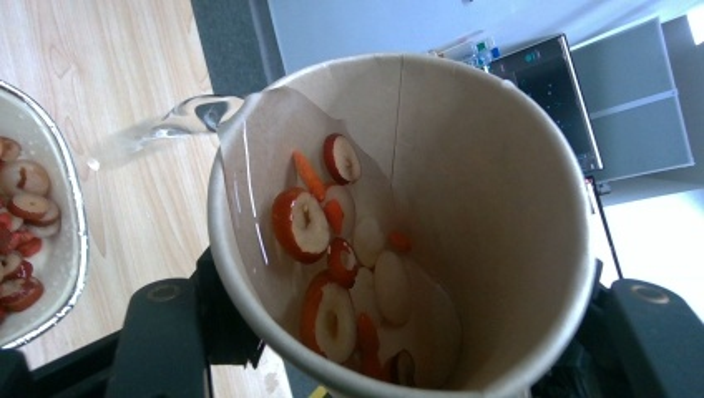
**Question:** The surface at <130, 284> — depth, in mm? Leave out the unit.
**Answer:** 343

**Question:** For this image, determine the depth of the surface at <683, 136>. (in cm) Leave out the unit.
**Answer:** 160

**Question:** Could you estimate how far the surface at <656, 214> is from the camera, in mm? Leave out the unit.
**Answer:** 1817

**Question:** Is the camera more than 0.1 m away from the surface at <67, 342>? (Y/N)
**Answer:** Y.

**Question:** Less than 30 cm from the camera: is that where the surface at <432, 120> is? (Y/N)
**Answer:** Y.

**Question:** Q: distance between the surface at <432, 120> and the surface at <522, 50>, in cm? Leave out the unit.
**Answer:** 171

